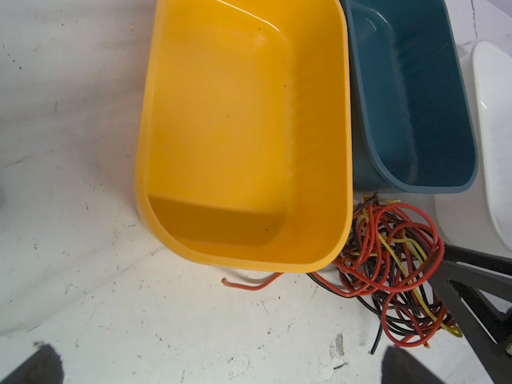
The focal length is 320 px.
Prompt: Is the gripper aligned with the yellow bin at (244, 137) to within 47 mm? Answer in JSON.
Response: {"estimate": true}

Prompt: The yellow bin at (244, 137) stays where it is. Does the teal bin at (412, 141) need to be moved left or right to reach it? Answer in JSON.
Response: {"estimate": "left"}

